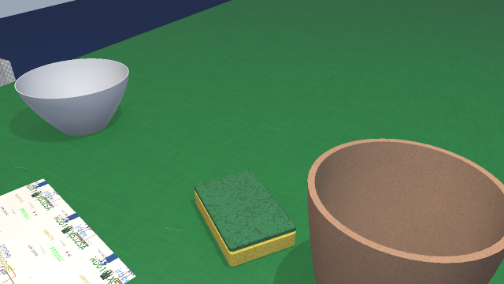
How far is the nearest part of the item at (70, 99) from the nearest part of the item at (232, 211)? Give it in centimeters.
19.4 cm
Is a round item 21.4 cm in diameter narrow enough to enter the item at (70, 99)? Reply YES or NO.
NO
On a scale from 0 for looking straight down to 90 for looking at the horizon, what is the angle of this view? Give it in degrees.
60 deg
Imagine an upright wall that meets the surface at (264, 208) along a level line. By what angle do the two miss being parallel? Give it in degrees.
90 deg
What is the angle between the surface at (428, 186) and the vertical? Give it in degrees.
7 deg
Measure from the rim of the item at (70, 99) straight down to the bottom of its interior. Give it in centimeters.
7.3 cm
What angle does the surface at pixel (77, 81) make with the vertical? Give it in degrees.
28 deg
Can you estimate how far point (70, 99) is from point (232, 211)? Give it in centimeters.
26.5 cm
